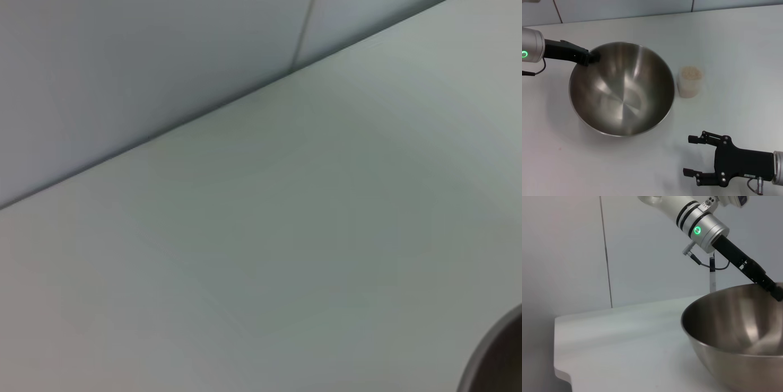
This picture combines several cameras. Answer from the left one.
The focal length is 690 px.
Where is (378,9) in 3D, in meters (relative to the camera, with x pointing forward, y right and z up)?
(0.583, 0.098, 0.157)

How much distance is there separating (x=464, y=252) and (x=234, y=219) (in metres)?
0.138

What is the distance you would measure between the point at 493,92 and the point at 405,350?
0.291m

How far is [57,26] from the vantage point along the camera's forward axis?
310mm

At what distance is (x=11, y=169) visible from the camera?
0.347 meters

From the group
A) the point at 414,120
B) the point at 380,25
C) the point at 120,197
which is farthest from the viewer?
the point at 380,25

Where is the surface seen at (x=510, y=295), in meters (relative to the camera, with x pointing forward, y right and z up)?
(0.393, 0.140, -0.056)

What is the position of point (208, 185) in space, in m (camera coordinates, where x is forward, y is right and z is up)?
(0.402, -0.031, 0.006)

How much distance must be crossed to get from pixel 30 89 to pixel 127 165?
0.089 m

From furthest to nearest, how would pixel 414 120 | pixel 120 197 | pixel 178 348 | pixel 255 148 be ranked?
pixel 414 120 → pixel 255 148 → pixel 120 197 → pixel 178 348

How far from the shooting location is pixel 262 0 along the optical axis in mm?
428

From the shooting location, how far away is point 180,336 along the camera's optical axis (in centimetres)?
32.3

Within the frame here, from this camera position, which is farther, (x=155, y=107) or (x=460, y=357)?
(x=155, y=107)

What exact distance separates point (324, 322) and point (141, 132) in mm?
160

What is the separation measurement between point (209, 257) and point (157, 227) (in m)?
0.033

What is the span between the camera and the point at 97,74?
35.0 cm

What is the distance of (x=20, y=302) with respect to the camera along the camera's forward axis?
317 millimetres

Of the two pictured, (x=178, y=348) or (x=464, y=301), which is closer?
(x=178, y=348)

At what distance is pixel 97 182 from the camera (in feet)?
1.257

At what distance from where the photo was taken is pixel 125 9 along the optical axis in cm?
33.6

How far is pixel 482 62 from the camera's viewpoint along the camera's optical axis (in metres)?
0.594

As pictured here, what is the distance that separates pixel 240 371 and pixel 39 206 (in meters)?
0.138
